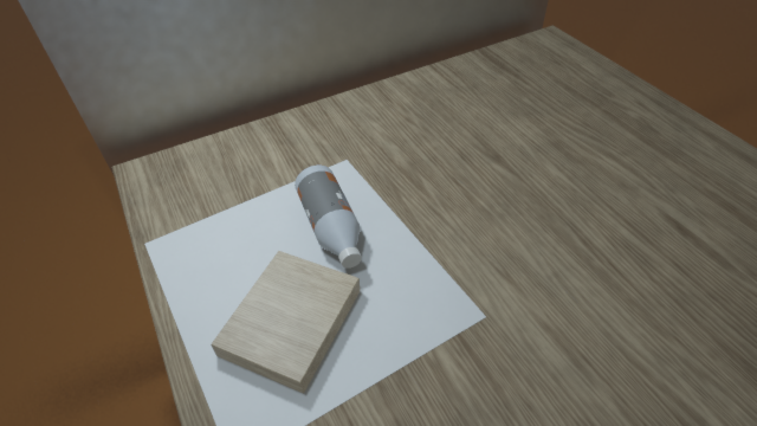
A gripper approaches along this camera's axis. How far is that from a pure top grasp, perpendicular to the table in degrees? 43°
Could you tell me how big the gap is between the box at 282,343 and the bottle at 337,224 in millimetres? 11 mm
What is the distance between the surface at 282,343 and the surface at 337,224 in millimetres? 186 mm
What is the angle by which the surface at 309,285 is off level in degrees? 0°
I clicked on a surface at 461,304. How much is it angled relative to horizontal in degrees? 0°
